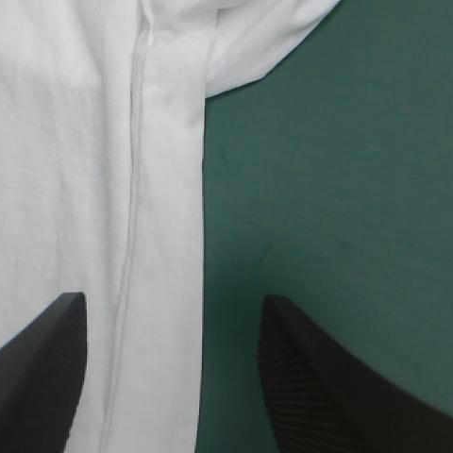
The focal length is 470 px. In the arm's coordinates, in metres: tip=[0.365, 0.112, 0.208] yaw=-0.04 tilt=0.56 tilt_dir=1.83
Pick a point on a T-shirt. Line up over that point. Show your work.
T-shirt: at (35, 126)
Where the gripper would land: (212, 305)
Offset right in the picture ≈ -0.103 m
Offset up in the picture ≈ 0.100 m
Picture right, in the arm's axes = (cos(yaw), sin(yaw)) = (cos(-0.04), sin(-0.04)) = (0.999, -0.040)
Picture up, in the arm's axes = (-sin(yaw), cos(yaw)) = (0.040, 0.999)
Move = offset right × picture right + offset up × picture up = -0.103 × (0.999, -0.040) + 0.100 × (0.040, 0.999) = (-0.099, 0.104) m
Target = tip + move = (0.365, 0.112) + (-0.099, 0.104) = (0.266, 0.216) m
Distance to move = √((-0.099)² + 0.104²) = 0.144 m
Already lined up (within 0.02 m)? 0.144 ≥ 0.02, so no
